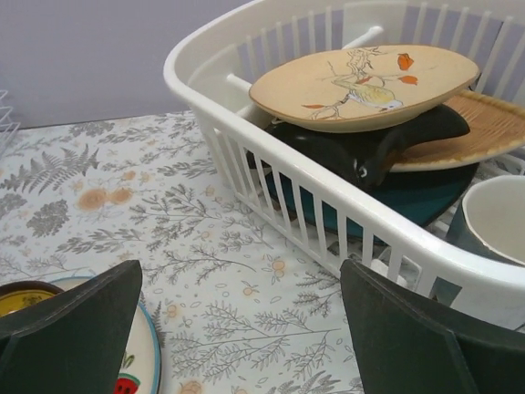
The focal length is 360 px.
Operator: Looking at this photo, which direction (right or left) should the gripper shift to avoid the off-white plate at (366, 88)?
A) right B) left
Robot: B
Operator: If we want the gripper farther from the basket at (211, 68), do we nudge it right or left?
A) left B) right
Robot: B
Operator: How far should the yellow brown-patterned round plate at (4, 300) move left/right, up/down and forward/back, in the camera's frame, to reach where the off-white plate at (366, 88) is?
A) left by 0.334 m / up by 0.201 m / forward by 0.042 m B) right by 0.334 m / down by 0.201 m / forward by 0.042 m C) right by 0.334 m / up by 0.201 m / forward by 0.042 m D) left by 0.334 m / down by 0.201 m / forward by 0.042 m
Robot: C
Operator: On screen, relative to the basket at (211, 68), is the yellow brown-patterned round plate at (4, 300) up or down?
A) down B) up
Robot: A
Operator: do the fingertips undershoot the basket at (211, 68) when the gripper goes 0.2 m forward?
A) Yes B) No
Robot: A
